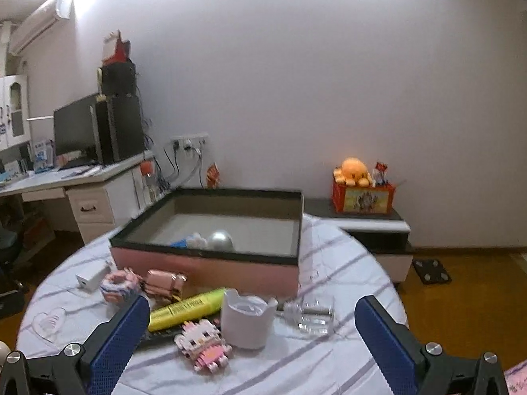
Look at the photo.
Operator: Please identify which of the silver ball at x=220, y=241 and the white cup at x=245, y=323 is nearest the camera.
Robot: white cup
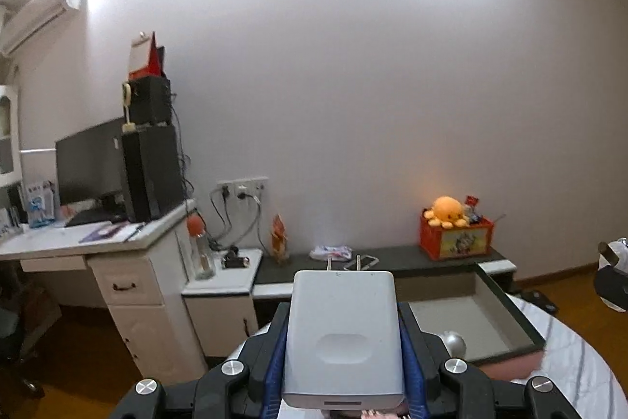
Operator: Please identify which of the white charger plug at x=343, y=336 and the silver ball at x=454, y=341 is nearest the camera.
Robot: white charger plug
